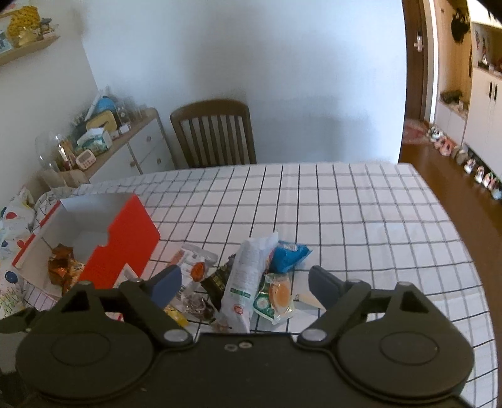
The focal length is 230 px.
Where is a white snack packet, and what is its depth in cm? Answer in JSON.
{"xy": [253, 257], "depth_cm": 26.0}
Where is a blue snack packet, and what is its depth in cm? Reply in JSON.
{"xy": [288, 254], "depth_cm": 29.0}
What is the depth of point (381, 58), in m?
0.734
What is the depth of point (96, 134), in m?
0.785
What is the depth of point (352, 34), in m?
0.693
